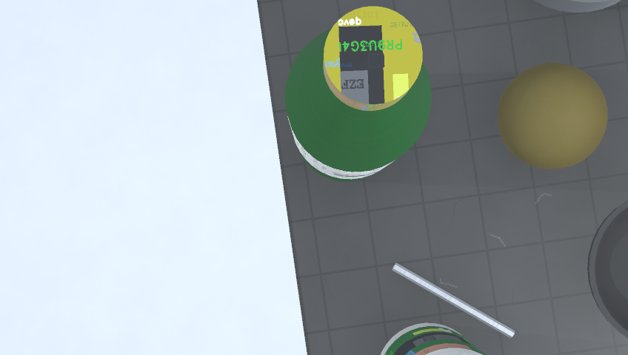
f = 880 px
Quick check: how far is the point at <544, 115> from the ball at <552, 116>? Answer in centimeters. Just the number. 0.4
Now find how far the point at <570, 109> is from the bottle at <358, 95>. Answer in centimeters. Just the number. 20.9
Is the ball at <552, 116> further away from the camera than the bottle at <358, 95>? Yes.
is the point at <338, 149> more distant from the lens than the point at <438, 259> No.
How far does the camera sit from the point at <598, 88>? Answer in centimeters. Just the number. 45.4
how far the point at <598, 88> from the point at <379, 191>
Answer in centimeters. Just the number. 12.9
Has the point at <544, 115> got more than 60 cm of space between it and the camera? No.
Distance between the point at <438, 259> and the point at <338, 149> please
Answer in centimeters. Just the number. 17.2
